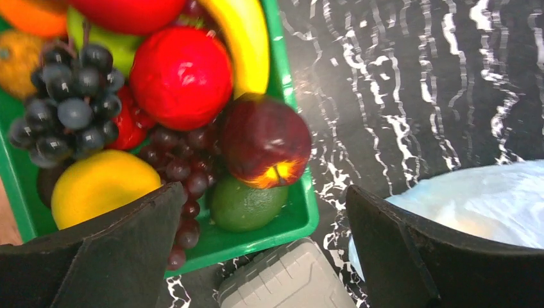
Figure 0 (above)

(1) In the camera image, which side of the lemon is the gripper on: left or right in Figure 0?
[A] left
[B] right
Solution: B
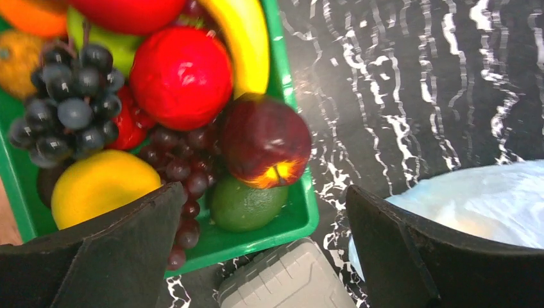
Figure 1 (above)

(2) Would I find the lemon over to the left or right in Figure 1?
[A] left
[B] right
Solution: A
